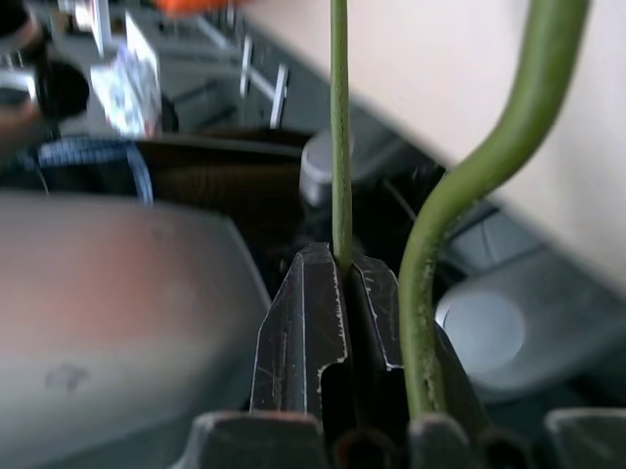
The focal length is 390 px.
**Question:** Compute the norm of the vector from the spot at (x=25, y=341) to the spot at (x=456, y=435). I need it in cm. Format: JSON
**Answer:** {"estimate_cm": 22.2}

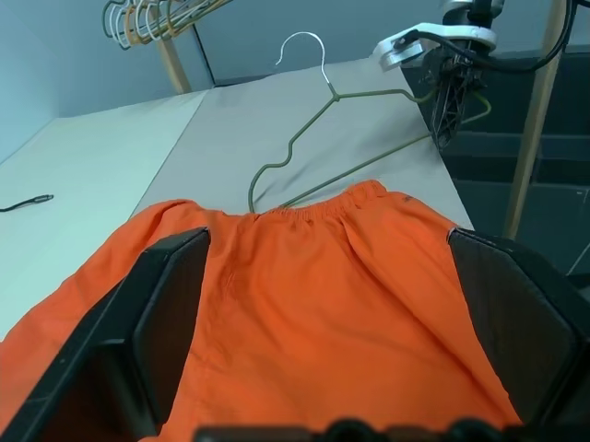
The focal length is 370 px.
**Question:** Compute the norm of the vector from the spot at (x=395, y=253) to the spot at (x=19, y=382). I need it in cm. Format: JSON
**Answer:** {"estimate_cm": 32.1}

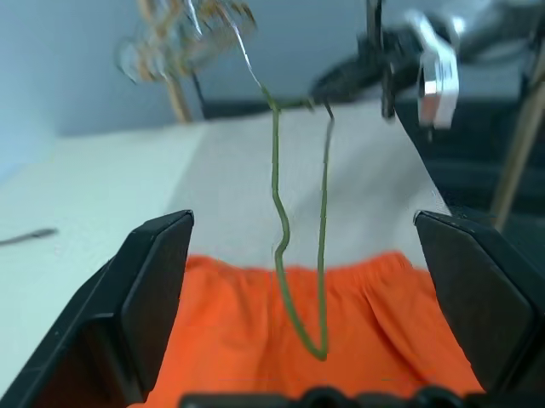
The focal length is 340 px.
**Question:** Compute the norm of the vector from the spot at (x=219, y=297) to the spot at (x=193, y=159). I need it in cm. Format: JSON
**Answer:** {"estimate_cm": 41.9}

